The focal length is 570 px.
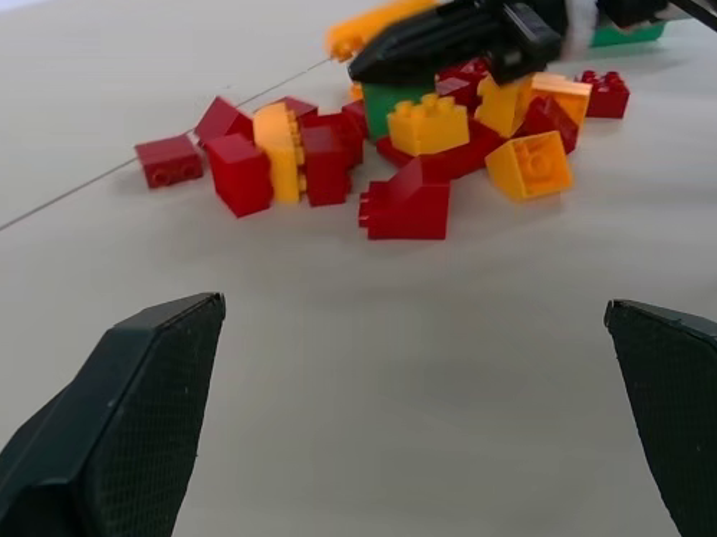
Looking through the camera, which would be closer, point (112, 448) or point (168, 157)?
point (112, 448)

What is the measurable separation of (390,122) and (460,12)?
0.211 ft

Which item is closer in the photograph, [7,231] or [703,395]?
[703,395]

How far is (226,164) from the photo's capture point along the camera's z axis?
0.908 ft

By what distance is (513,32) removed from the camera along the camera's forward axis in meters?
0.259

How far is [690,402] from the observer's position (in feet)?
0.245

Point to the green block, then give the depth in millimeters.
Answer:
[377,109], 312 millimeters

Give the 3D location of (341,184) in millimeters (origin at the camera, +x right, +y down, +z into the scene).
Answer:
(-9, -43, 291)

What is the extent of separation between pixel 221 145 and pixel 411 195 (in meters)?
0.102

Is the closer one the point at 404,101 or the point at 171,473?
the point at 171,473

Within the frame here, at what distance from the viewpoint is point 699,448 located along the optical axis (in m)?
0.072

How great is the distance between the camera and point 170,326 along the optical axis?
0.079m

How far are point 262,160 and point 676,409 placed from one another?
23.5 cm

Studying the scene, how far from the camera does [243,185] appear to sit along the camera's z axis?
28.3 centimetres

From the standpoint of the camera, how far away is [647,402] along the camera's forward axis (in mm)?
87

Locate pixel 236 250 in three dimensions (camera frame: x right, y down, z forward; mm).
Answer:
(-58, -8, 273)

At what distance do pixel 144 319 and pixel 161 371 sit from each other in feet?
0.033

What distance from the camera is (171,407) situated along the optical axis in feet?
0.252
